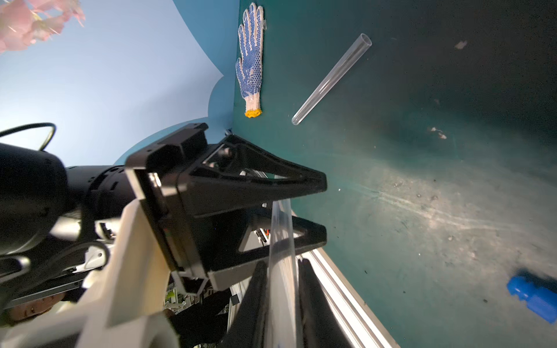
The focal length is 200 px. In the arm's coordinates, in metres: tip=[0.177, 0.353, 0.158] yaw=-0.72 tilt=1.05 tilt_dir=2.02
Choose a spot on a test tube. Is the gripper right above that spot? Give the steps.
Test tube: pixel (362, 44)
Spot straight below the gripper: (423, 213)
Error right in the image ≈ -0.066 m
Error up in the image ≈ 0.155 m
Image right, in the arm's axes = (cos(yaw), sin(yaw)) = (cos(-0.72), sin(-0.72)) = (0.752, -0.659)
Image up, in the arm's axes = (-sin(yaw), cos(yaw)) = (0.659, 0.752)
Move = error right · image right + error up · image up = -0.066 · (0.752, -0.659) + 0.155 · (0.659, 0.752) = (0.053, 0.160) m
New position = tip + move = (0.177, 0.353) + (0.053, 0.160) = (0.230, 0.513) m
Distance to move = √(0.053² + 0.160²) = 0.169 m
Lined up (within 0.02 m)? 0.169 ≥ 0.02, so no
